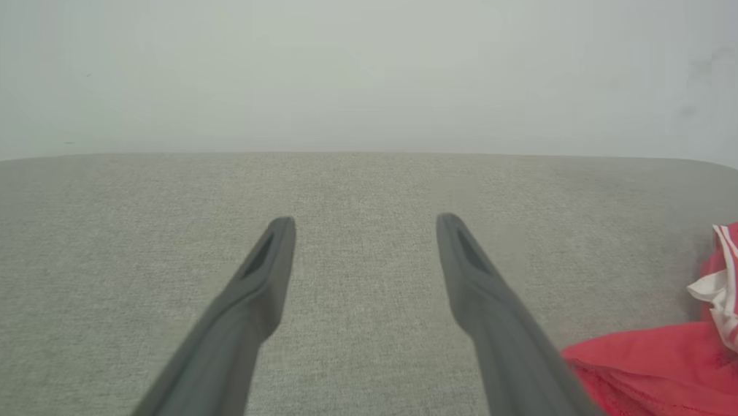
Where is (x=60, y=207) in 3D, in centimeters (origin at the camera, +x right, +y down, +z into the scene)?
(-27.2, -0.1, 31.5)

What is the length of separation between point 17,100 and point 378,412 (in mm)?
665

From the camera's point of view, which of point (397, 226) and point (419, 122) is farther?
point (419, 122)

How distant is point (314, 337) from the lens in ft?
0.725

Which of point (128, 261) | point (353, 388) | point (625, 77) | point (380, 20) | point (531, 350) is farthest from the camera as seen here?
point (625, 77)

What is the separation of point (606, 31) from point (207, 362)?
2.361ft

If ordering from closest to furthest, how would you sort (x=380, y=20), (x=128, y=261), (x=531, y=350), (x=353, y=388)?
(x=531, y=350) → (x=353, y=388) → (x=128, y=261) → (x=380, y=20)

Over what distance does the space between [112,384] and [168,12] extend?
471 millimetres

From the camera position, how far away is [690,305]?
0.257m

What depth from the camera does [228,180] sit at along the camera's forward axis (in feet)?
1.210

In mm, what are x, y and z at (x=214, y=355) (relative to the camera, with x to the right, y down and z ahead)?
(-28, 26, 64)

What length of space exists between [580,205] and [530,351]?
0.355 metres

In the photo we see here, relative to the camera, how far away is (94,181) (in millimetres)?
358

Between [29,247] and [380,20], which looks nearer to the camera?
[29,247]

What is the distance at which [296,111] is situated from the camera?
22.48 inches

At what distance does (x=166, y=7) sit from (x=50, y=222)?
12.85 inches

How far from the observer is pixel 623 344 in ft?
0.701

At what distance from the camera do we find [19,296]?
0.765ft

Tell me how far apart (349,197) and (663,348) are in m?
0.261

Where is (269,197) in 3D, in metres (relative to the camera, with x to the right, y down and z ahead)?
(-0.093, -0.011, 0.339)

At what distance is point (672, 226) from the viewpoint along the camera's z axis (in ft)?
1.121

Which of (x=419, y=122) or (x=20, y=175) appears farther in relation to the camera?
(x=419, y=122)

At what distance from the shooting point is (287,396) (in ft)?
0.633
